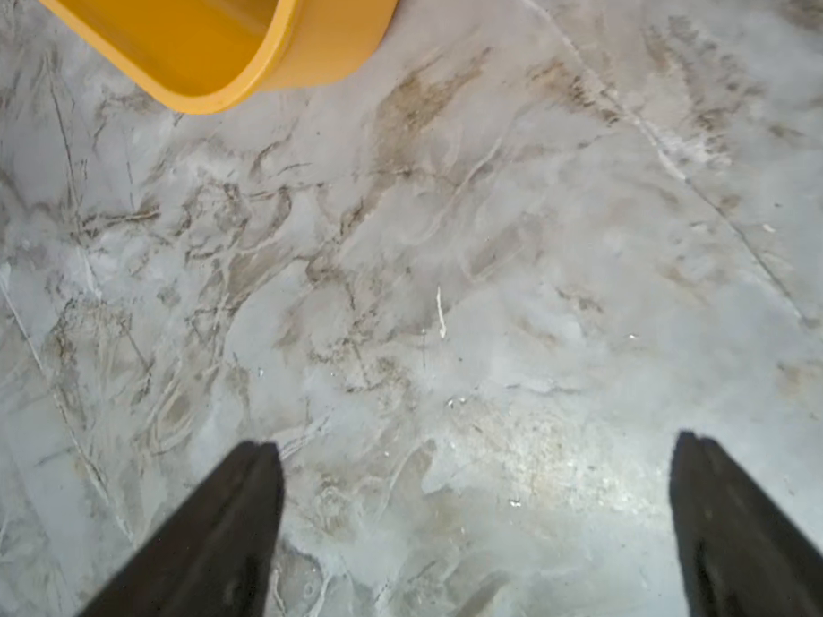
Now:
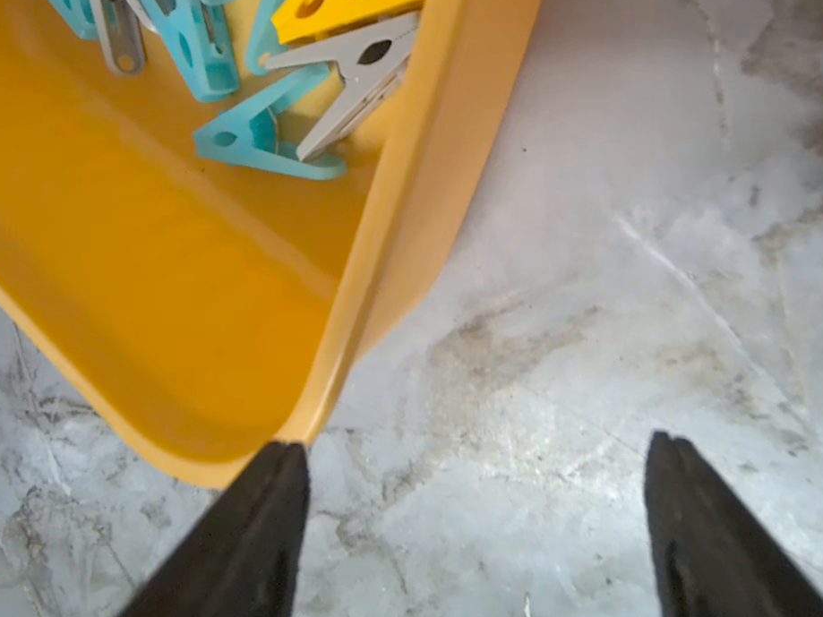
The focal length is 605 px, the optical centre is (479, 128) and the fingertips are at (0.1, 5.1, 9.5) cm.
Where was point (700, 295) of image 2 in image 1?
[553, 24]
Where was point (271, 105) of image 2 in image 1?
out of view
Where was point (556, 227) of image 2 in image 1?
out of view
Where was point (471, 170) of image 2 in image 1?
out of view
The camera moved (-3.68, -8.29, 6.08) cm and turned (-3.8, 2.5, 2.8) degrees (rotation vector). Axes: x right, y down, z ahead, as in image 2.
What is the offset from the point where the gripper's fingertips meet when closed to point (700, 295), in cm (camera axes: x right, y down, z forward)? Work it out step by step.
Same point in image 1: (553, 24)
Lens distortion: small
Corrected for the turn = (553, 24) rotated by (3.8, -2.5, -2.8) degrees = (521, -20)
Parallax in y = -20 - 295 = -315 px
Pixels from centre = -20 - 128 = -148 px
Depth = (focal length * move down - pixels from centre * move ahead) / parallax = (605 * (-8.29) - (-148) * 6.08) / (-315) = (-5015.45 - (-899.84)) / (-315) = -4115.61 / (-315) = 13.1 cm
Right of the camera ≈ 4.8 cm
Down from the camera ≈ 3.4 cm
From the fingertips = (right, down, depth) - fingertips = (4.8, 3.4, 13.1) - (0.1, 5.1, 9.5) = (4.7, -1.7, 3.6) cm
Between the fingers? no
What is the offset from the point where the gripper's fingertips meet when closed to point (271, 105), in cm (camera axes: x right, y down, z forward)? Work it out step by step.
Same point in image 1: out of view, so can't triangulate
Estimated depth ≈ 18.4 cm
Right of the camera = (x - centre x) * depth / focal length = (271 - 479) * 18.4 / 605 = -6.3 cm
Down from the camera = (y - centre y) * depth / focal length = (105 - 128) * 18.4 / 605 = -0.7 cm
From the fingertips = (right, down, depth) - fingertips = (-6.3, -0.7, 18.4) - (0.1, 5.1, 9.5) = (-6.4, -5.8, 8.9) cm
Between the fingers? no
